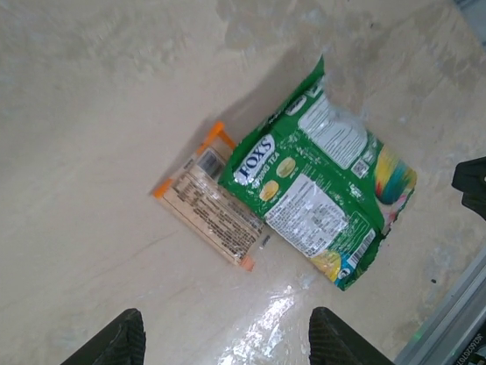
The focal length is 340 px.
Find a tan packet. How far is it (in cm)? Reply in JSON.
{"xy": [228, 225], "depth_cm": 27.2}
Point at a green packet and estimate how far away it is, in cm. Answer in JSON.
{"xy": [309, 171], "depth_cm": 27.1}
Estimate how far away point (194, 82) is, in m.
0.281
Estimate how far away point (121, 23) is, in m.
0.268
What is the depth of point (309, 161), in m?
0.271
